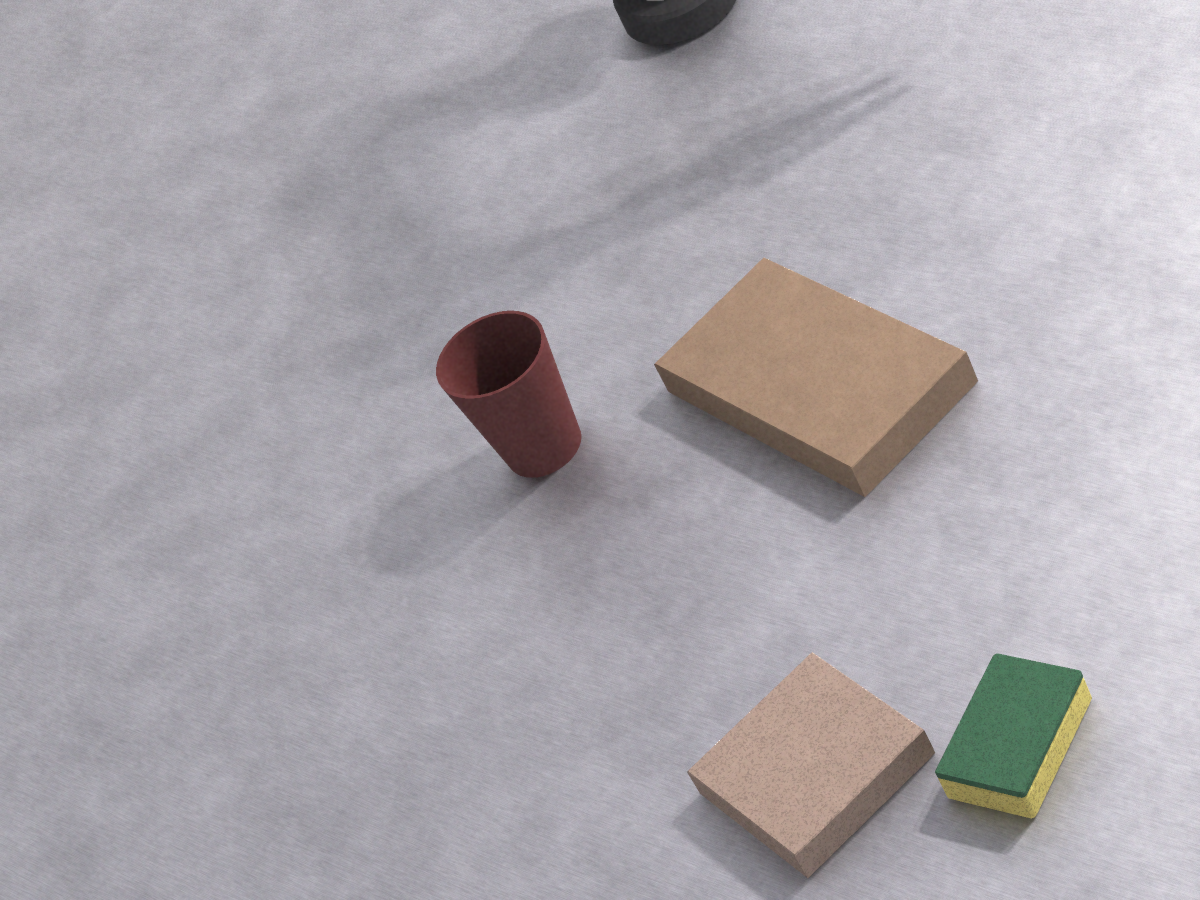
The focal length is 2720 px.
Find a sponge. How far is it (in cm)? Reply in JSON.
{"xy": [1014, 735], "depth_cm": 176.7}
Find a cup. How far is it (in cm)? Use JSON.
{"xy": [511, 391], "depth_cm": 205.9}
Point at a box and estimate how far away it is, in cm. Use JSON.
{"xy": [817, 375], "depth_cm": 205.1}
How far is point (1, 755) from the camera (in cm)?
216.1
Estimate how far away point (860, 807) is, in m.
1.79
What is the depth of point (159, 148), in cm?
265.3
